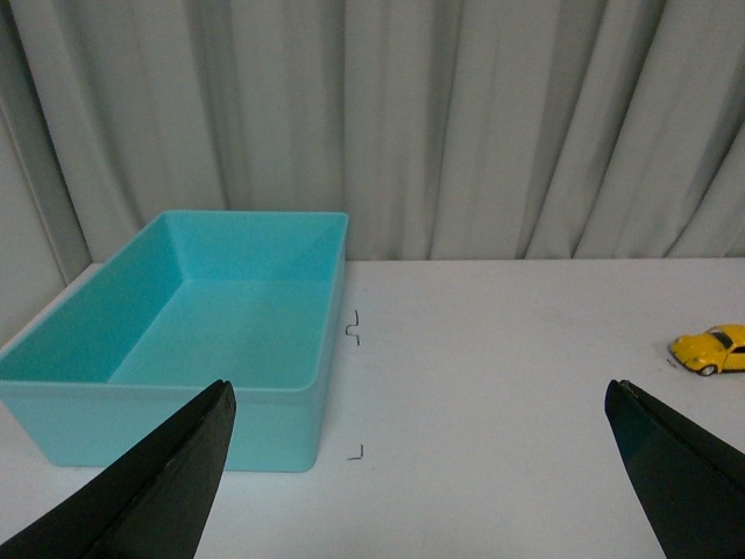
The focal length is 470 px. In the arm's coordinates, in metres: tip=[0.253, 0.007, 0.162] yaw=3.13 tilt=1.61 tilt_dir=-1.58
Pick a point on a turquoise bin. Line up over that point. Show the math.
Turquoise bin: at (268, 332)
Going straight down, the gripper lands: below the picture
Gap right in the picture: about -0.122 m
Gap up in the picture: about 0.364 m
Picture right, in the arm's axes = (cos(yaw), sin(yaw)) = (cos(3.13), sin(3.13)) = (-1.000, 0.012)
Picture up, in the arm's axes = (-sin(yaw), cos(yaw)) = (-0.012, -1.000)
Move = gap right * picture right + gap up * picture up = -0.122 * (-1.000, 0.012) + 0.364 * (-0.012, -1.000) = (0.118, -0.365) m
Goal = tip + move = (0.253, 0.007) + (0.118, -0.365) = (0.371, -0.358) m
Distance to move = sqrt(0.118^2 + (-0.365)^2) = 0.384 m
Already lined up (within 0.02 m)? 0.384 >= 0.02, so no
